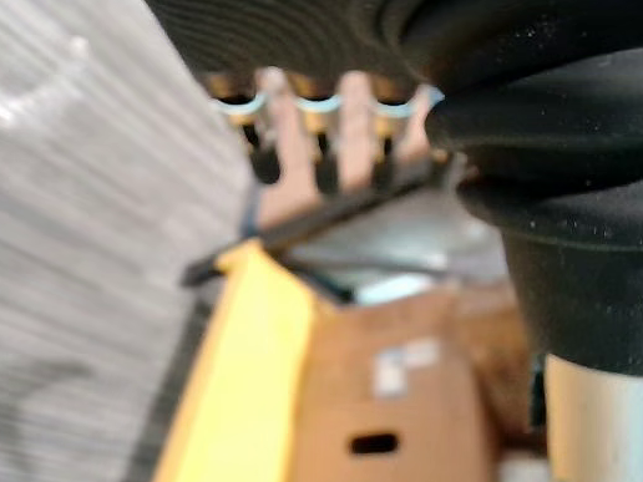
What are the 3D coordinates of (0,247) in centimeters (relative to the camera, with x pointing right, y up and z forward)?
(-42.1, -1.0, 51.8)

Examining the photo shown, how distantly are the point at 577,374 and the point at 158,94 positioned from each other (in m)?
0.917

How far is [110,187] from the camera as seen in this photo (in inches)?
26.71

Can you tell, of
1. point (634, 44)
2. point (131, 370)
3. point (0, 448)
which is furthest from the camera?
point (131, 370)

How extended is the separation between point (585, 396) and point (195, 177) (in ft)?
2.733

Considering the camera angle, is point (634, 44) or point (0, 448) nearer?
point (634, 44)

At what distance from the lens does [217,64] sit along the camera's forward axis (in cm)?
9.0

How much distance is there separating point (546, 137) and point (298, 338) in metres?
0.556

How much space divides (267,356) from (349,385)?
129mm

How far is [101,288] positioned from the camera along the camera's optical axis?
0.602 meters

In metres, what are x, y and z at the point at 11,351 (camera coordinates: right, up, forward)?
(-0.387, -0.140, 0.483)

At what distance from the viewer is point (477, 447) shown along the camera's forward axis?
0.371m

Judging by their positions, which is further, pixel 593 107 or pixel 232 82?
pixel 232 82

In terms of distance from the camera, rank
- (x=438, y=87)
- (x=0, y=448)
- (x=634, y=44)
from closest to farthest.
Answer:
(x=634, y=44) → (x=438, y=87) → (x=0, y=448)

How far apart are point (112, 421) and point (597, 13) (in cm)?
66.3

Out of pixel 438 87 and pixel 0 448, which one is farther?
pixel 0 448

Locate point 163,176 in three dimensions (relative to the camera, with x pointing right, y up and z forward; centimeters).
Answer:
(-31.1, 12.7, 77.9)

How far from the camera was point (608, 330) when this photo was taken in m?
0.097

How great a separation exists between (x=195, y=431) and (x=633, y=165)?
1.516 ft

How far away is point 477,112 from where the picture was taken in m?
0.079

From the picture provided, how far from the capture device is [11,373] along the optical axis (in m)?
0.475

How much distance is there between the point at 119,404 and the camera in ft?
1.828

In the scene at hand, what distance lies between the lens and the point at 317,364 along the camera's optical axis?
1.807 feet
